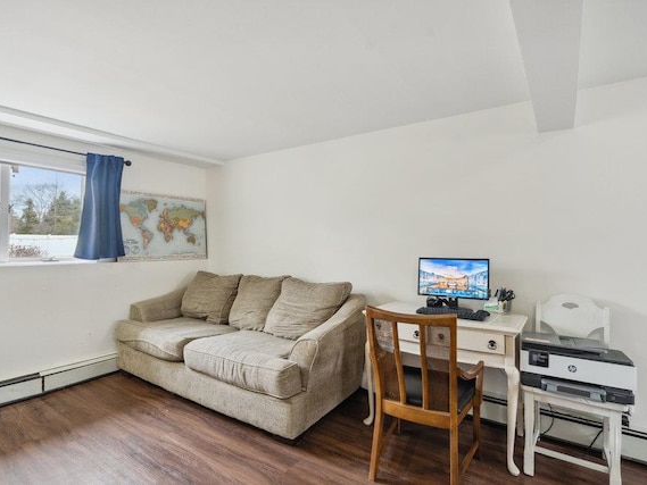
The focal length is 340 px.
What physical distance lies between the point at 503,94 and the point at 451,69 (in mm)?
542

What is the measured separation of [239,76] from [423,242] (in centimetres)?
175

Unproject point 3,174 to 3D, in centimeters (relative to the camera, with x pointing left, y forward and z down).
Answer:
(260, 280, -56)

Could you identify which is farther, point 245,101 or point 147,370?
point 147,370

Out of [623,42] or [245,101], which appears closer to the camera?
[623,42]

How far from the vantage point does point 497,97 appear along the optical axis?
7.37 ft

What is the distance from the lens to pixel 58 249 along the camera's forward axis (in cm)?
311

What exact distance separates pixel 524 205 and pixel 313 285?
5.65 feet

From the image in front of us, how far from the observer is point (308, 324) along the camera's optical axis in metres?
2.75

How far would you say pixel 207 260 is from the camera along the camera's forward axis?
421cm

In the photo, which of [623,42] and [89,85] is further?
[89,85]

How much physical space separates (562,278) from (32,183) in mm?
4181

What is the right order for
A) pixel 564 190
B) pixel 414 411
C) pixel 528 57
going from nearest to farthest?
pixel 528 57, pixel 414 411, pixel 564 190

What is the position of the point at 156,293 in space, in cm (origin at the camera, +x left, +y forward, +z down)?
(178, 366, 55)

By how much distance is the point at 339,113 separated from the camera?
8.32ft

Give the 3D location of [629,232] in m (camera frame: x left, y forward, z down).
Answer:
(-1.80, 2.01, -0.06)

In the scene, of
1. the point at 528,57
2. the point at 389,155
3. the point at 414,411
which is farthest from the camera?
the point at 389,155

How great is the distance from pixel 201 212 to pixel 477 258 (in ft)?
10.3

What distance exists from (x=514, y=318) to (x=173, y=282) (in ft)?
10.9

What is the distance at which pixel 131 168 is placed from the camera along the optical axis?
138 inches

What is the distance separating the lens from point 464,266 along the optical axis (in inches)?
91.3

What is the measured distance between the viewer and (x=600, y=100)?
210cm

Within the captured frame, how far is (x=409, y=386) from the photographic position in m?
1.85
